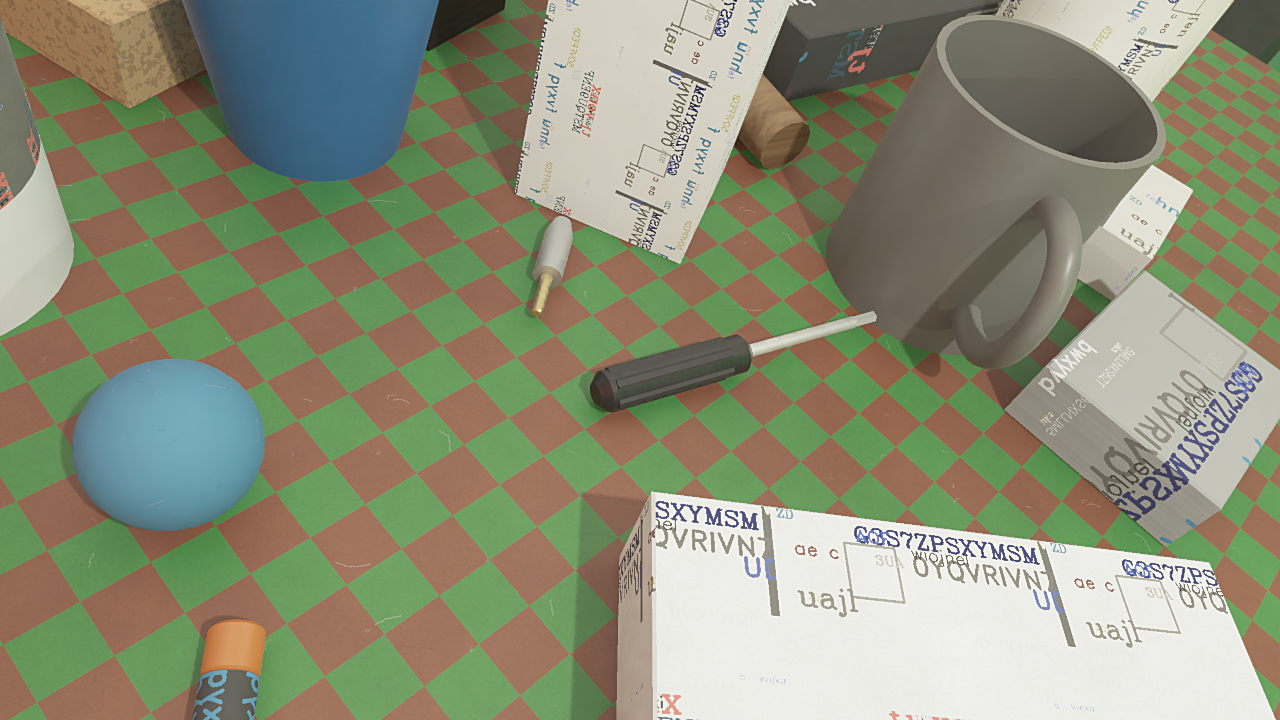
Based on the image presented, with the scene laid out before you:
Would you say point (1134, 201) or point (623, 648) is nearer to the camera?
point (623, 648)

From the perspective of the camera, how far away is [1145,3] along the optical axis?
392mm

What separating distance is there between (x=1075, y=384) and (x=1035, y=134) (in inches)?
4.06

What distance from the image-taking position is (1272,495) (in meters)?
0.343

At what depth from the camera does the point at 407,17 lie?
0.924ft

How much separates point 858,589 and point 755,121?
0.217 meters

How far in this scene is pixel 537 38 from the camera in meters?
0.412

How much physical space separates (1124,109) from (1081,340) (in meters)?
0.082

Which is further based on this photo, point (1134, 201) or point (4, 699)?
point (1134, 201)

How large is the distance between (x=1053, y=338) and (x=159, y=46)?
1.165 ft

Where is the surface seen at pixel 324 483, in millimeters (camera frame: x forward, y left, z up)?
(254, 88, -35)

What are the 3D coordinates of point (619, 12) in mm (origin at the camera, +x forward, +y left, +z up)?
(278, 6, 106)

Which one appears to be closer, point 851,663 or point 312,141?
point 851,663

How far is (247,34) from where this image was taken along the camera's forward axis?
269mm

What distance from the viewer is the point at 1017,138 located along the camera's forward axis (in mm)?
277

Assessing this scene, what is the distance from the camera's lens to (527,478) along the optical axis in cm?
27.1

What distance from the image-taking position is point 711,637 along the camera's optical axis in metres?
0.211
